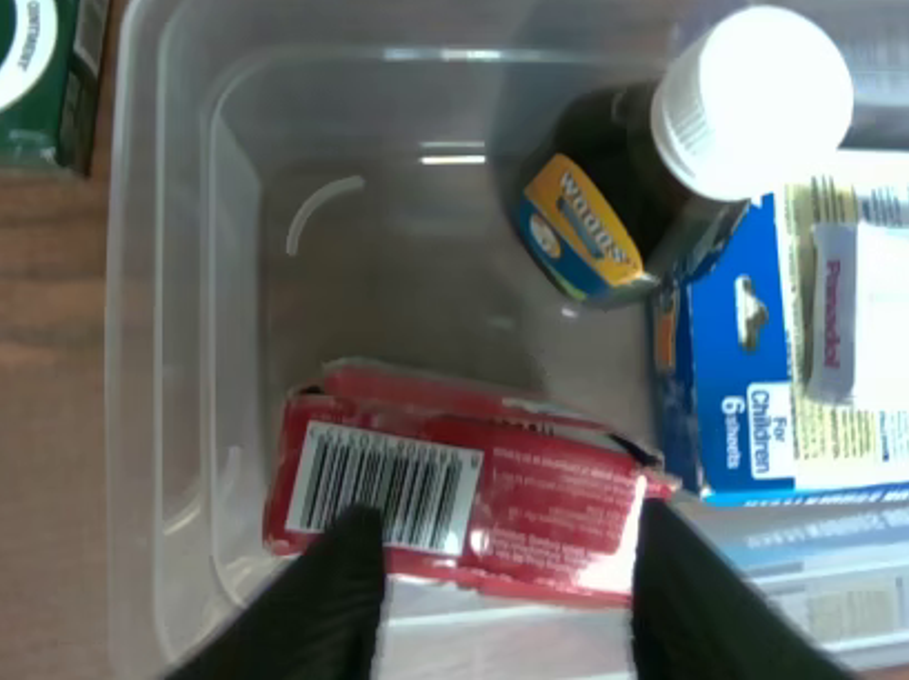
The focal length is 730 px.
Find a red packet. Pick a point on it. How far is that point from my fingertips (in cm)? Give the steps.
Where the fingertips would meet: at (483, 537), depth ~ 9.5 cm
Red packet: at (507, 487), depth ~ 12.7 cm
Forward = object depth - fingertip depth = 12.7 - 9.5 = 3.2 cm
Right of the fingertips ~ 0.4 cm
Down from the fingertips ~ 0.3 cm
Straight-line distance = sqrt(forward**2 + right**2 + down**2) = sqrt(3.2**2 + 0.4**2 + 0.3**2) = 3.2 cm
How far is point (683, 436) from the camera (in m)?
0.208
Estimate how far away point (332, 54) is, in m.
0.158
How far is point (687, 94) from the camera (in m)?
0.124
